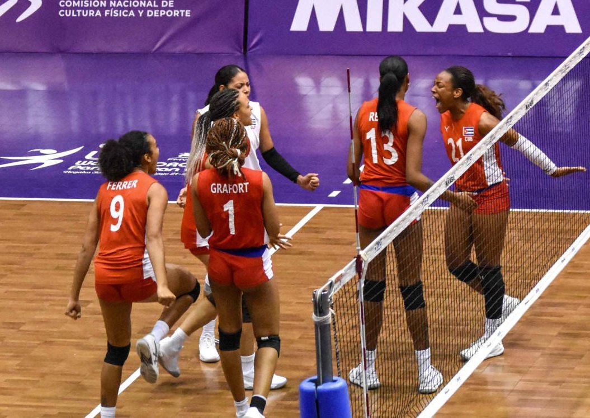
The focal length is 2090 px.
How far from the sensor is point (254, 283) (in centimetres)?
1209

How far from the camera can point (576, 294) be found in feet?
56.2

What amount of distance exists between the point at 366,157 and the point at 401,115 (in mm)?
625

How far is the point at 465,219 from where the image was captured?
1456 centimetres

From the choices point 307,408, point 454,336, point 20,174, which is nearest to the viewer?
point 307,408

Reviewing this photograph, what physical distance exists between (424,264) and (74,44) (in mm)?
18961

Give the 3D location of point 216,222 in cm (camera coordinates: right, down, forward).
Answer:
(-45, 8, 1205)

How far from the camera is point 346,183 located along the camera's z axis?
24.1 m

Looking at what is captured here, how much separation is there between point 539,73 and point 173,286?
1926 centimetres

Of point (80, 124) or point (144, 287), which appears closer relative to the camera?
point (144, 287)

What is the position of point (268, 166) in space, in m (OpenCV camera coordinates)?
(-0.33, -0.52, 25.72)

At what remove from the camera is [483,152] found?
43.5ft

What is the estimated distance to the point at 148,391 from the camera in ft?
46.6

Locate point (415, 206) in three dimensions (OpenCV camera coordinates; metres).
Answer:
(0.68, -0.01, 11.91)

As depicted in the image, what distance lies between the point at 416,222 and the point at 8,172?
1243cm

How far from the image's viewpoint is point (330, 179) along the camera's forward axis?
24.4 meters

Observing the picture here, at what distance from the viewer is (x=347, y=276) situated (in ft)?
34.8

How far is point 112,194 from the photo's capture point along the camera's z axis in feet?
41.1

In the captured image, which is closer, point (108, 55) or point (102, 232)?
point (102, 232)

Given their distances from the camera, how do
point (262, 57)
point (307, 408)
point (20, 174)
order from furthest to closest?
point (262, 57), point (20, 174), point (307, 408)

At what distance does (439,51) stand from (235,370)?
21947mm

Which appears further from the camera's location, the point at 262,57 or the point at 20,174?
the point at 262,57

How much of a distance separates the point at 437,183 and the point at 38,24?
24.9 meters
